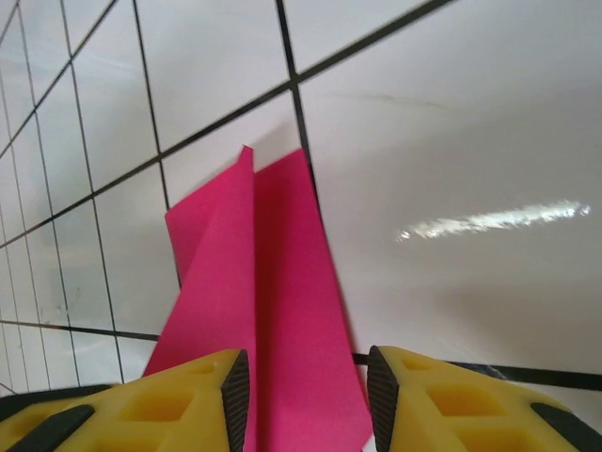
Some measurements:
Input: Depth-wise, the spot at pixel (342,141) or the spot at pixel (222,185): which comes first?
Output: the spot at pixel (342,141)
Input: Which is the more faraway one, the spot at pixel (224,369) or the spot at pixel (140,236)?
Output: the spot at pixel (140,236)
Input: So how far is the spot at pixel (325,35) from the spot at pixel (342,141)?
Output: 36 mm
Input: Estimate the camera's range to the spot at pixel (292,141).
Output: 137 mm
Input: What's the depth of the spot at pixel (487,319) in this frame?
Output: 99 mm
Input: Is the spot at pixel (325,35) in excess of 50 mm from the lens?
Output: yes
